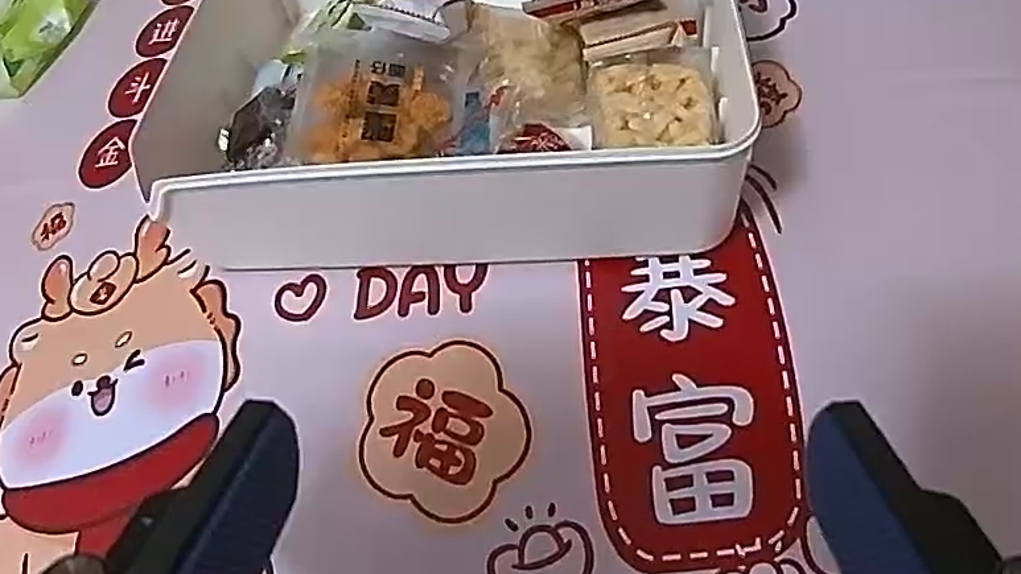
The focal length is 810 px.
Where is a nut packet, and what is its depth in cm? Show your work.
Location: (375, 93)
Edge pixels: (297, 96), (460, 101)
Size in pixels = sqrt((460 - 297)^2 + (101 - 96)^2) = 163 px
Real size ≈ 8.4 cm
Depth = focal length * real size / size in pixels = 810 * 8.4 / 163 = 41.7 cm
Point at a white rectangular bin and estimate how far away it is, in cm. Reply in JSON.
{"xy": [588, 199], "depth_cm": 35.1}
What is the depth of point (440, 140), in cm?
39.3
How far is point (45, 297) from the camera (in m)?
0.42
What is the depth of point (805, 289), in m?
0.37
